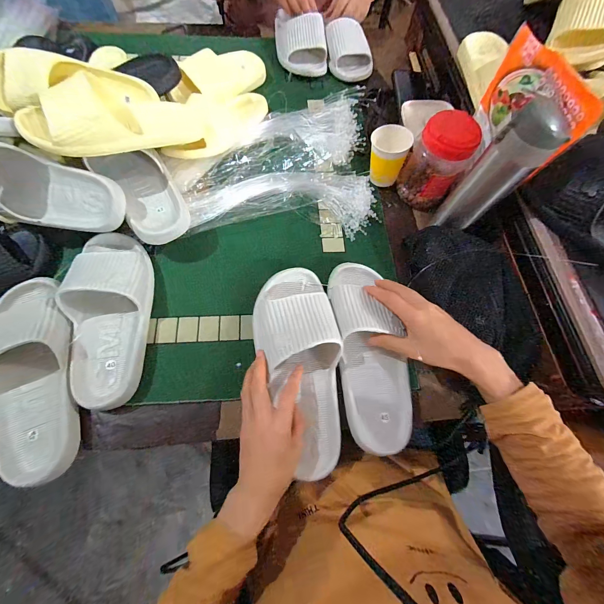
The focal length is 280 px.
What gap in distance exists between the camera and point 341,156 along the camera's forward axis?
1.761 ft

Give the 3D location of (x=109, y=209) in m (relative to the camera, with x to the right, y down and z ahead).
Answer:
(-0.286, -0.137, 0.416)

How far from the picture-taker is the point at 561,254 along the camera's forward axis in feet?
1.276

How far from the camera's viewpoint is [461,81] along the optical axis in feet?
1.744

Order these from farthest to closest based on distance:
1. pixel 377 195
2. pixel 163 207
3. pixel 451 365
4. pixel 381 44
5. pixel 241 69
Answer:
pixel 381 44 → pixel 241 69 → pixel 377 195 → pixel 163 207 → pixel 451 365

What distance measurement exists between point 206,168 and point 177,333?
0.311 meters

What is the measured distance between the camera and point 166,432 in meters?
0.389

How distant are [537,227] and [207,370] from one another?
52.4 cm

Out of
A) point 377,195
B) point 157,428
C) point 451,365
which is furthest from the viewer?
point 377,195

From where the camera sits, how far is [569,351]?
0.366 meters

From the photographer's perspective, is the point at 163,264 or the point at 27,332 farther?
the point at 163,264

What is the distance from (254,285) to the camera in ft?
1.507

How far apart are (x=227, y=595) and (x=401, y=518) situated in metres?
0.200

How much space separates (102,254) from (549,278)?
2.125 ft

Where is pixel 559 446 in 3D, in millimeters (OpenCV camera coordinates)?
(261, 147, 284)

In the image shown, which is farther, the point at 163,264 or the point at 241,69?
the point at 241,69

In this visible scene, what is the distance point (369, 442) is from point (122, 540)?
39.31 inches

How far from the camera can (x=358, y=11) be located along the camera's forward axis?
647mm

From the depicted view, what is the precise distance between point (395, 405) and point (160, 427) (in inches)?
12.84

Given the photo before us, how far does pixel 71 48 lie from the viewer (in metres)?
0.604

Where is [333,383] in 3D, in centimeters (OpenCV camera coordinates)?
(4.3, 11.2, 38.7)

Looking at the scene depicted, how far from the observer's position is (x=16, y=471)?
32.3cm

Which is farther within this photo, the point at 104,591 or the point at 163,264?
the point at 104,591
